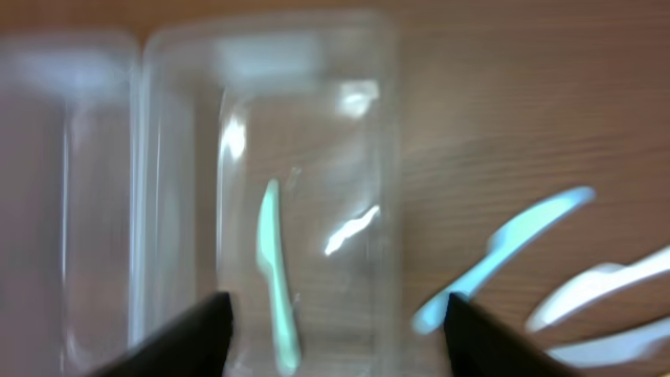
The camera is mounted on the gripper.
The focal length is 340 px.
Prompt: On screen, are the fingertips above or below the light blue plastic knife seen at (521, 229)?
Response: The fingertips appear below the light blue plastic knife seen at (521, 229) in the photo.

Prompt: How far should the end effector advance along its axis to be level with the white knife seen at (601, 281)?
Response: 16.2 centimeters along the approach axis.

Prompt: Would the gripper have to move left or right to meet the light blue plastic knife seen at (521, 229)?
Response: Right, judging by the image.

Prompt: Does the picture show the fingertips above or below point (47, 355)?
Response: In the picture, the fingertips are above point (47, 355).

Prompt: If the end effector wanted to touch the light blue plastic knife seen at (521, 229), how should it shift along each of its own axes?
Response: The TCP reaches the light blue plastic knife seen at (521, 229) after a tool-frame translation of 17.1 centimeters right, 9.2 centimeters down and 19.3 centimeters forward.

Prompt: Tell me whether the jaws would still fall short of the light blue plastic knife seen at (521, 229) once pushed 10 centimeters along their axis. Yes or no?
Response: yes

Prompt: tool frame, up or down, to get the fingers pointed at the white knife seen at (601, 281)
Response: For pointing at the white knife seen at (601, 281), the required vertical shift in the end effector's frame is down.

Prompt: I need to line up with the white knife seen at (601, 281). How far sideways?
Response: 23.3 centimeters right to line up with the white knife seen at (601, 281).

